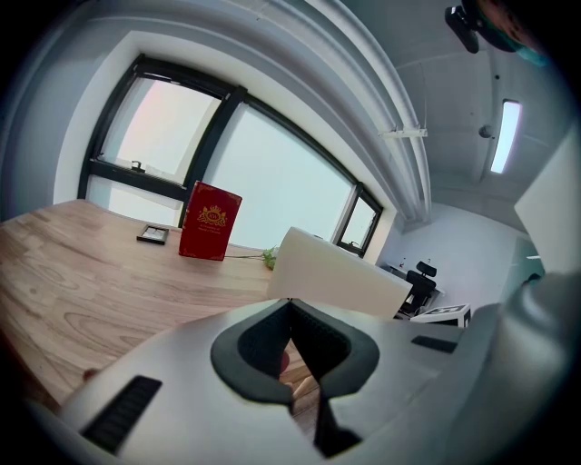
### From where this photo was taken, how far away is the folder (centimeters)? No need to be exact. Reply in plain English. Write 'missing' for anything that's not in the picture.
46 cm from the camera.

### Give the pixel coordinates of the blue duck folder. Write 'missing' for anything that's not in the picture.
missing

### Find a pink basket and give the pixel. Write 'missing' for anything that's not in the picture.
missing

